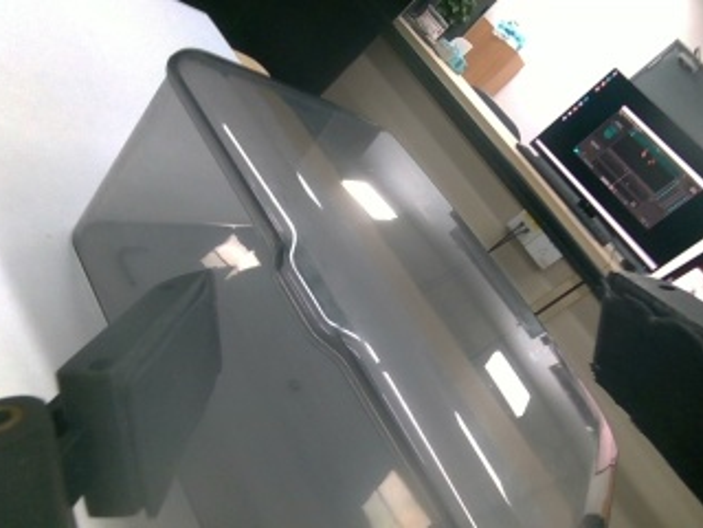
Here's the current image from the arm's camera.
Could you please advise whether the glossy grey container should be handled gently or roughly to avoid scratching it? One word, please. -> Gently
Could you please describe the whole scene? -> A large, glossy grey container rests on a white surface, with bright lights reflecting off it and dark gripper fingers on either side. In the background, at a tilted angle, there is a desk with a lit screen, a brown box and a green plant.
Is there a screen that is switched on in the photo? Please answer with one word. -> Yes
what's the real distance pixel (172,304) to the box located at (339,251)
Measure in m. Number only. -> 0.090
